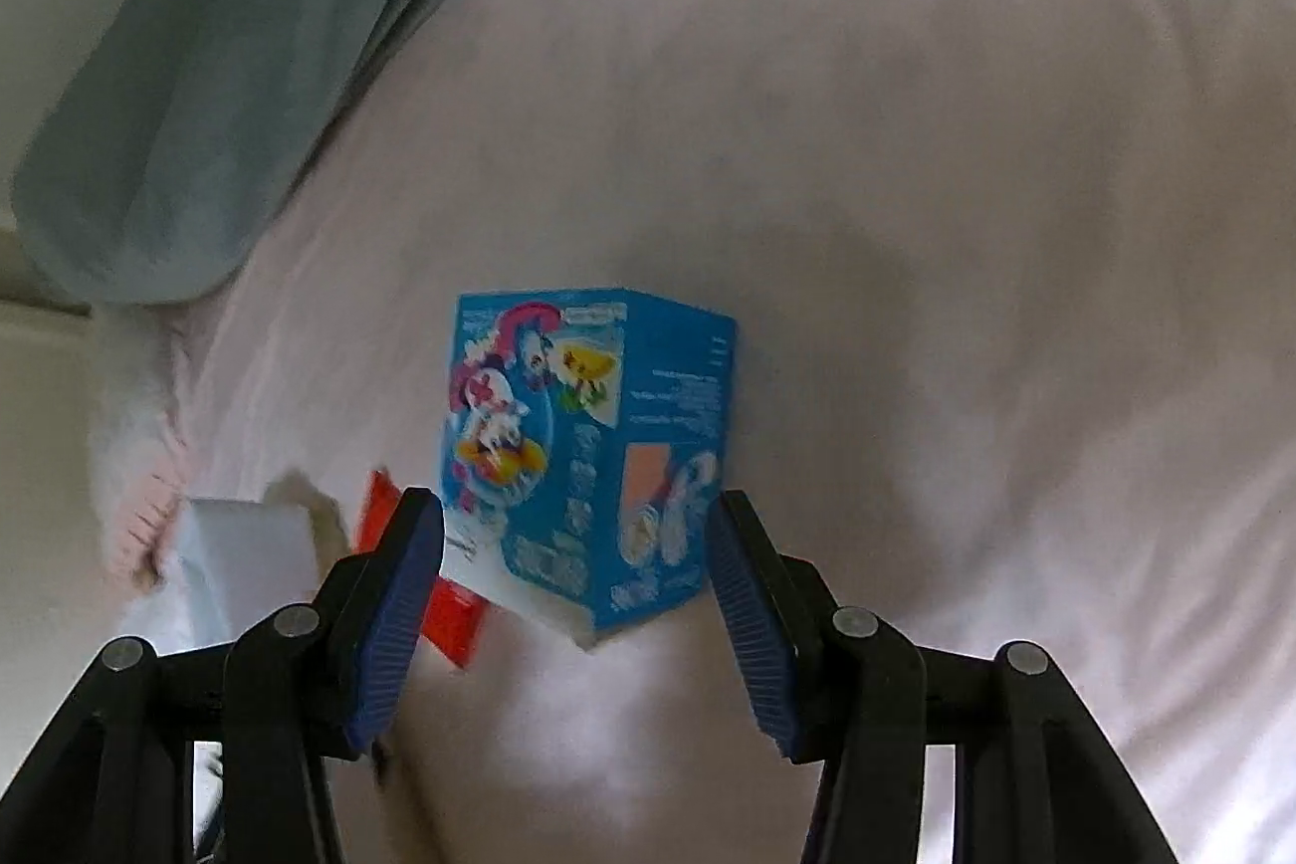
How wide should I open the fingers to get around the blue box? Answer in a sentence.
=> Measured across, the blue box comes to 3.6 inches.
